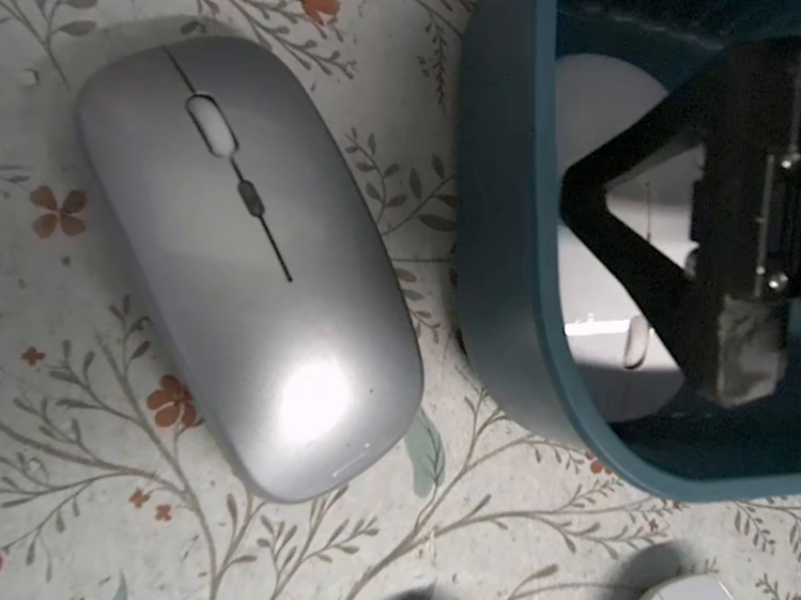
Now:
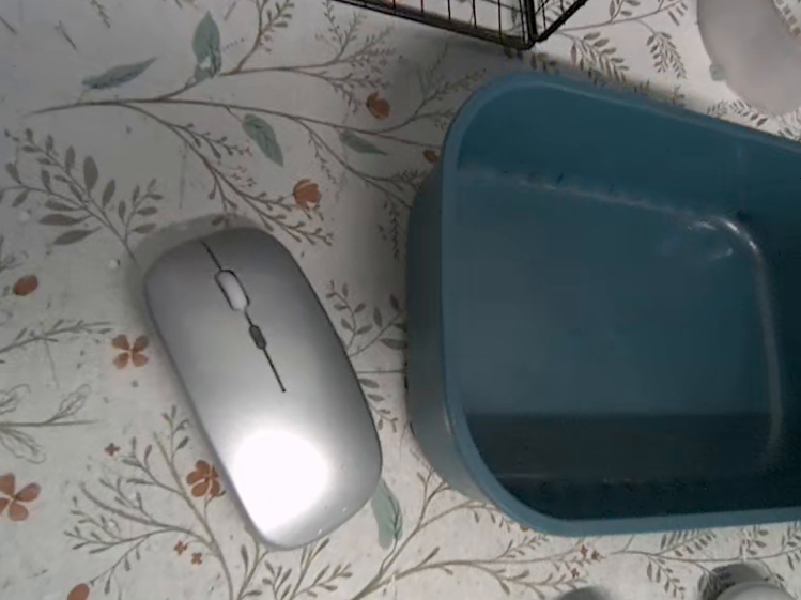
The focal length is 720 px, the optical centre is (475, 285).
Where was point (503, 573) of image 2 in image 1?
[568, 527]
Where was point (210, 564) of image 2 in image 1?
[182, 520]
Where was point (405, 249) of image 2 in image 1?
[454, 93]
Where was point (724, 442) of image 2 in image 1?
out of view
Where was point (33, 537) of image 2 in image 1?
out of view
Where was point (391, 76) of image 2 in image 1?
out of view
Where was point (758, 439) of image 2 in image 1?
out of view
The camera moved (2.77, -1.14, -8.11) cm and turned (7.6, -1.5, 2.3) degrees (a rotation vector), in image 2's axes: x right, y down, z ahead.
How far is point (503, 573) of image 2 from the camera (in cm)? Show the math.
In image 1: (568, 527)
Lens distortion: small, but non-square pixels can throw off triangulation
Estimated depth ≈ 30.0 cm
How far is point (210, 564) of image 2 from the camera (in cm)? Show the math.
In image 1: (182, 520)
Lens distortion: small, but non-square pixels can throw off triangulation
Estimated depth ≈ 25.1 cm
